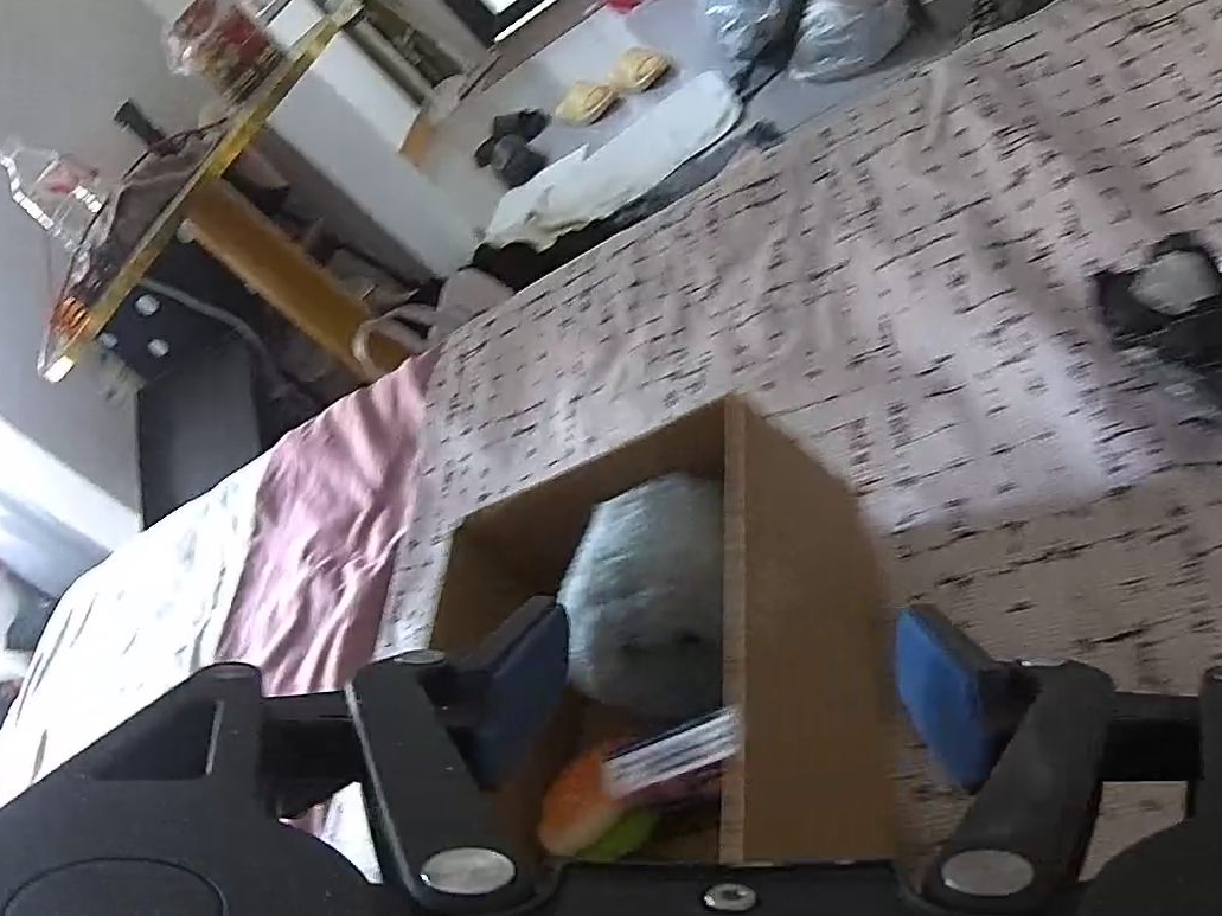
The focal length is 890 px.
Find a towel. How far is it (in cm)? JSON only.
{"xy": [647, 584], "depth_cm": 28.2}
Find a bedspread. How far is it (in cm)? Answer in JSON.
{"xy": [1179, 96], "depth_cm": 38.2}
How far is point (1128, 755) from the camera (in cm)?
7.9
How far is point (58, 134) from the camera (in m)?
1.263
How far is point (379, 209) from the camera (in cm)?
162.7
